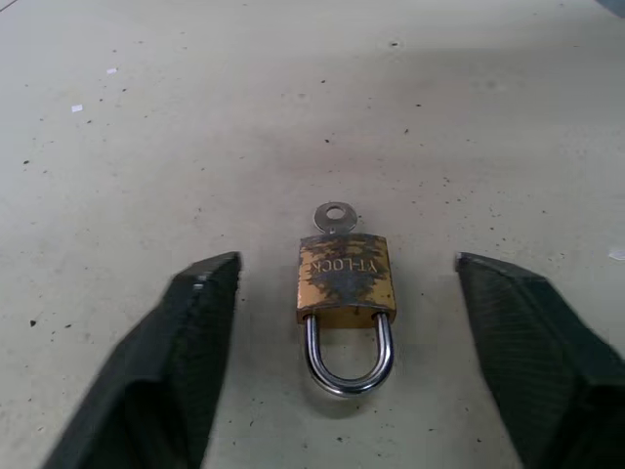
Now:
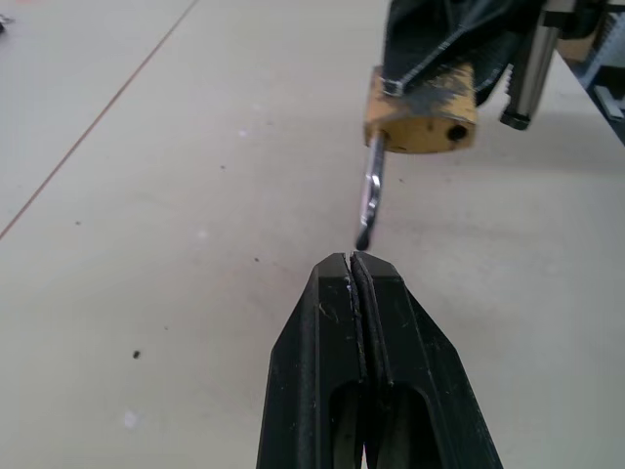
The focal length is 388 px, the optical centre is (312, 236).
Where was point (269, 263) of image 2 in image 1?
[76, 324]
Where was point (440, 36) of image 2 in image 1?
moved
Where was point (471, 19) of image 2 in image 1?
moved
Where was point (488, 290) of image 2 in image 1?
hidden
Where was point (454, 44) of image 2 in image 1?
moved
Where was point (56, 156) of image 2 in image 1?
out of view
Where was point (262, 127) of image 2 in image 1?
[123, 93]
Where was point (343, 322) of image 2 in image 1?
on the gripper
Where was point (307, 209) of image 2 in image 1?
[171, 208]
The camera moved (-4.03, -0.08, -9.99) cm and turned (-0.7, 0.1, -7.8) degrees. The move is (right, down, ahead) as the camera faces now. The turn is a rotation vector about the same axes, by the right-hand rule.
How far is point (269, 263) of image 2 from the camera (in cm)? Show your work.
Same point in image 1: (76, 324)
Lens distortion: small
Corrected for the turn = (76, 324) rotated by (0.7, -0.1, 7.8) degrees = (66, 286)
Shift in x = 66 - 269 = -203 px
Pixels from centre = 66 - 312 = -246 px
Depth = (focal length * move right - pixels from centre * move ahead) / shift = (388 * (-4.03) - (-246) * (-9.99)) / (-203) = (-1563.64 - 2457.54) / (-203) = -4021.18 / (-203) = 19.8 cm
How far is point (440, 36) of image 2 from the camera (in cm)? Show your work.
Same point in image 1: it moved, so can't triangulate
Depth ~ 9.8 cm
